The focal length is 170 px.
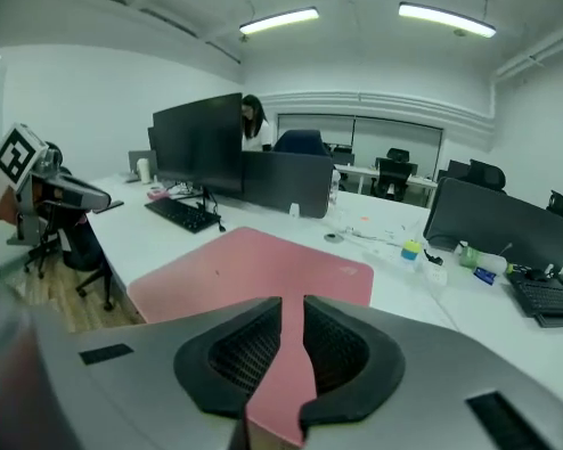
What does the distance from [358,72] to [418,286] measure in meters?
3.567

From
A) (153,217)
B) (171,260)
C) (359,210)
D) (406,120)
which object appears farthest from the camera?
(406,120)

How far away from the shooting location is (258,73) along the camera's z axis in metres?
3.087

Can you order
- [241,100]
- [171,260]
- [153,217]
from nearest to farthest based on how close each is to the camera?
1. [171,260]
2. [241,100]
3. [153,217]

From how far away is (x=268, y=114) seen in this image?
3.655 metres

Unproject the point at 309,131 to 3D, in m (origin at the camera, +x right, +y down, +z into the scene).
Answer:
(0.212, -0.724, 1.207)

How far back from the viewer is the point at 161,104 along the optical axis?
204.7 cm

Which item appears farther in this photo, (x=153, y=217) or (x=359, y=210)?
(x=359, y=210)

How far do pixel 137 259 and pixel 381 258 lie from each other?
0.648m

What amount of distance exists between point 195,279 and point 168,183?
100.7 cm

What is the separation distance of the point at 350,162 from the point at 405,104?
4.761 feet

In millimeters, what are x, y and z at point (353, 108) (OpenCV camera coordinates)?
(1383, -2230, 2715)

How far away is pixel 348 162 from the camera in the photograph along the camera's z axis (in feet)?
9.981

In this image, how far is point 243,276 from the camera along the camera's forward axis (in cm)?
38.0

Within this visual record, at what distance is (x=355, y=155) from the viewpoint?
3.287 meters

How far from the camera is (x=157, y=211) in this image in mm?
649

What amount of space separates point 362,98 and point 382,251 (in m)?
3.150

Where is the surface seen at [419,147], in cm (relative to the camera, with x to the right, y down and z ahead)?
(274.1, -150.0, 260.5)

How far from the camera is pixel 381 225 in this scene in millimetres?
646

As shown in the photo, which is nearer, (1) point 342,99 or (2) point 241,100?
(2) point 241,100

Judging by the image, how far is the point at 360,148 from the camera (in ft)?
10.440

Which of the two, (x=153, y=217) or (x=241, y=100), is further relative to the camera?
(x=153, y=217)

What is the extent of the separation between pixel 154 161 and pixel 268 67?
138.47 inches
